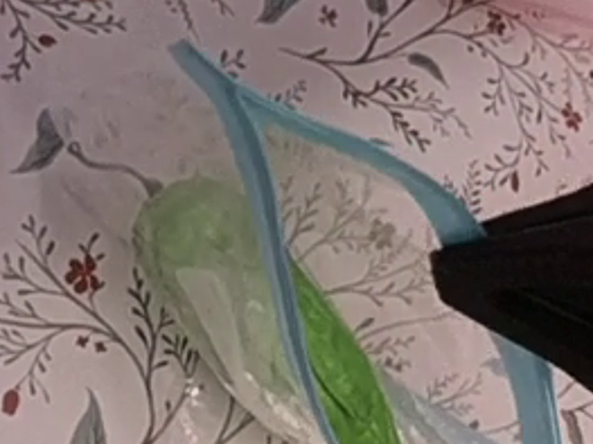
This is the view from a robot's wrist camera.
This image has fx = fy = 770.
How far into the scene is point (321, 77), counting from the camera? 33.1 cm
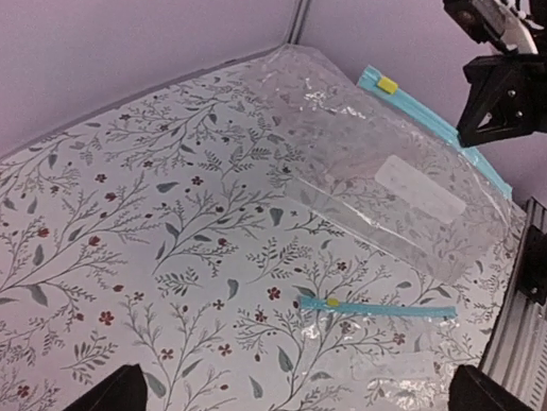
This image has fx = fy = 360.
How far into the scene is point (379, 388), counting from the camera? 36.7 cm
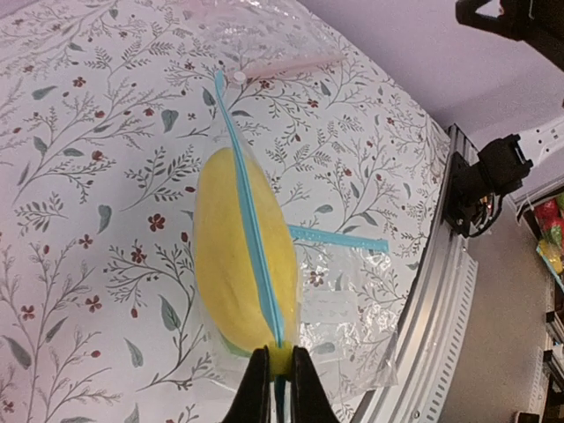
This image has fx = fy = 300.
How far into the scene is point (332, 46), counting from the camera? 51.8 cm
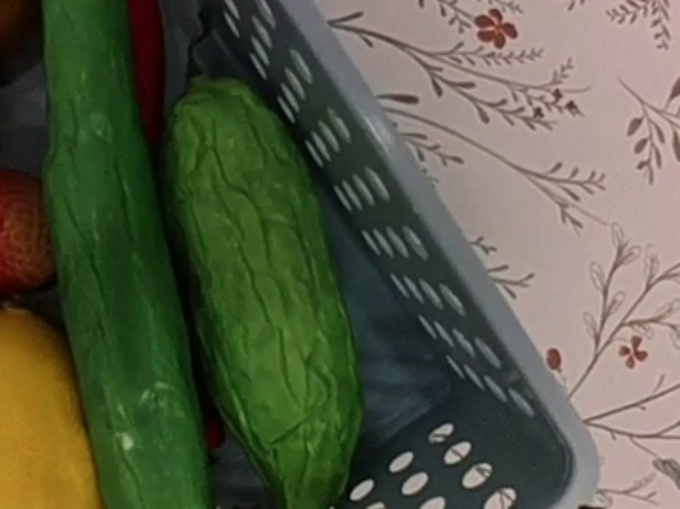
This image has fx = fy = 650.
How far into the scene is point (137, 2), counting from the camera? 17.2 cm
